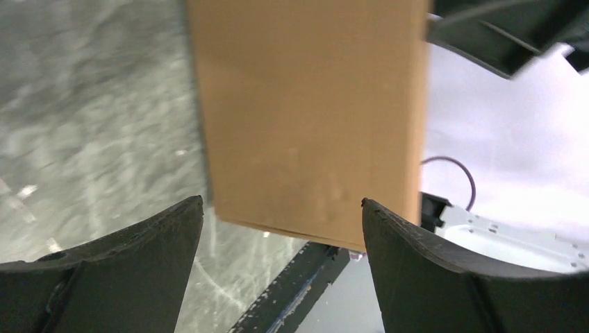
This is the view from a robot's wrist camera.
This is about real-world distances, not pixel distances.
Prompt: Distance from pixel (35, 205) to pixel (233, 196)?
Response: 147 mm

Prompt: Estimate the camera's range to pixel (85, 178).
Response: 223 mm

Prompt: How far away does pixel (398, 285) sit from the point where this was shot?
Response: 98 mm

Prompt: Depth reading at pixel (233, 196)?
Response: 289 mm

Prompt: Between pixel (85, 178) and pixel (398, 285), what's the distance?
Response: 230 mm

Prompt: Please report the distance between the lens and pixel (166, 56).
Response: 254 mm

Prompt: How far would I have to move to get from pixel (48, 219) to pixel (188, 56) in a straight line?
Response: 169 mm

